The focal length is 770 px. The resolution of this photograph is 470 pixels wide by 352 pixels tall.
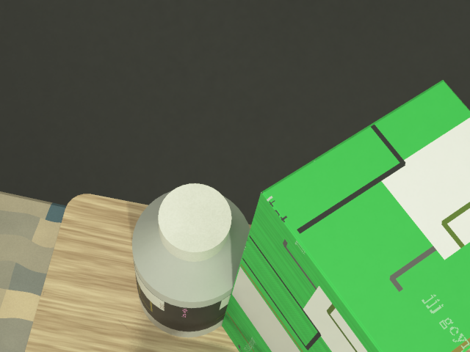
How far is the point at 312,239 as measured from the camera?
230mm

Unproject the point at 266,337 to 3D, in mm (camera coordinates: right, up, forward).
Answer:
(13, -70, 333)

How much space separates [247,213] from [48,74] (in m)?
0.39

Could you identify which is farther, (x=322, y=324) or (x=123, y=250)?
(x=123, y=250)

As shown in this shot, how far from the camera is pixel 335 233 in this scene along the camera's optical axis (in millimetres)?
231

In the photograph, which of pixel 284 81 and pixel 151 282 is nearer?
pixel 151 282

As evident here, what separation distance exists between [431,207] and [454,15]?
3.836 feet

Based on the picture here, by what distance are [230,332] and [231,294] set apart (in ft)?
0.18

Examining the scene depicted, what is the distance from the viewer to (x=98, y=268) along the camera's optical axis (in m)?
0.42

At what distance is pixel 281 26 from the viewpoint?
128.9cm

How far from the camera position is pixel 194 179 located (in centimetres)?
116.7

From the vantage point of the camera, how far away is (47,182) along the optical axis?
1.15 m

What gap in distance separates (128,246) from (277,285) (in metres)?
0.17

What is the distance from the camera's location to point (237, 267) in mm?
338

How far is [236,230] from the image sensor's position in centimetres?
33.7

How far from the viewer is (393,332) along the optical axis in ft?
0.72

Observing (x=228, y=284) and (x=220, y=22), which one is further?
(x=220, y=22)

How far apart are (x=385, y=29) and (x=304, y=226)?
3.701ft

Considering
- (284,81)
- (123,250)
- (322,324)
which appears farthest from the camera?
(284,81)

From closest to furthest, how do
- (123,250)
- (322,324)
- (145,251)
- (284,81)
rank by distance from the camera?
(322,324)
(145,251)
(123,250)
(284,81)

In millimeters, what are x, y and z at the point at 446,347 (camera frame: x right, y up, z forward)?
(60, -49, 220)

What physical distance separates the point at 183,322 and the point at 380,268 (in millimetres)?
165

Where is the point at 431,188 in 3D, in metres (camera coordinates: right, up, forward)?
(0.061, -0.004, 0.240)
